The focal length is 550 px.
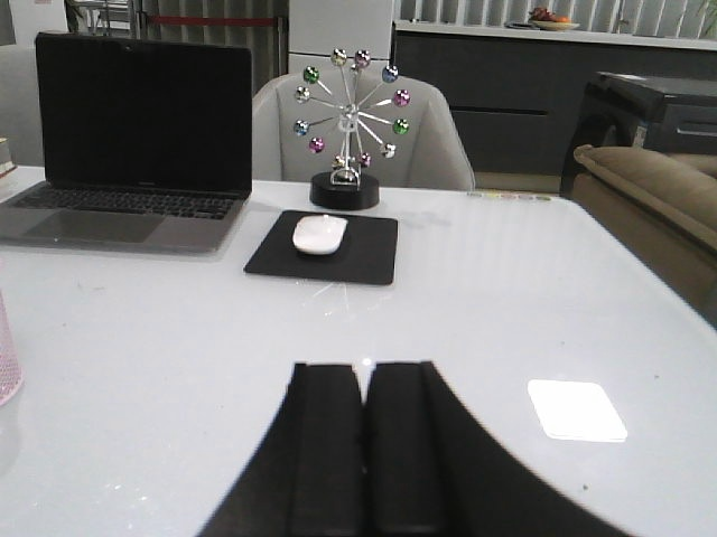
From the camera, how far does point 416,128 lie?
3.406 ft

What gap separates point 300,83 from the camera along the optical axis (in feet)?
3.509

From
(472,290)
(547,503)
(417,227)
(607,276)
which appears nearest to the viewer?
(547,503)

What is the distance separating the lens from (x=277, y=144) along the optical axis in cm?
105.6

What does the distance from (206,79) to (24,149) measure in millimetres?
618

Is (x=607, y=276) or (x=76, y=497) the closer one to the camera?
(x=76, y=497)

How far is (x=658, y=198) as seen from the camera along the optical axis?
1301 millimetres

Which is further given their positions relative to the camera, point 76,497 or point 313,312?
point 313,312

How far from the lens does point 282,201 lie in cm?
82.5

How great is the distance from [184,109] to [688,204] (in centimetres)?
105.5

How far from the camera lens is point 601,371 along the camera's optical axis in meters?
0.468

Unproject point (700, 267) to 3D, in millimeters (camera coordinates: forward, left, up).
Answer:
(1124, -698, -24)

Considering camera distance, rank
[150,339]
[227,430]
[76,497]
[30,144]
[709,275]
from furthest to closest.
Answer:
[30,144] > [709,275] > [150,339] > [227,430] > [76,497]

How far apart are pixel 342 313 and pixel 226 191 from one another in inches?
14.49

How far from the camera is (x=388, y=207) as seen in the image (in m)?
0.824

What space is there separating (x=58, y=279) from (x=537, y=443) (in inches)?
18.71

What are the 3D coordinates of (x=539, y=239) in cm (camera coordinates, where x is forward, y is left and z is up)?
(73.9, -24.6, 2.1)

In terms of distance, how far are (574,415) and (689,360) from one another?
0.155 m

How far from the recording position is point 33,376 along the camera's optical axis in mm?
424

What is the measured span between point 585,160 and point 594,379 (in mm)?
1367

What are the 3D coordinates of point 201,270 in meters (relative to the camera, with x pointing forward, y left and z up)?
(0.600, 0.167, -0.016)

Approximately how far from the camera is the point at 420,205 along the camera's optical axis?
842mm

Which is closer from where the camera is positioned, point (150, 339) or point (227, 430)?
point (227, 430)
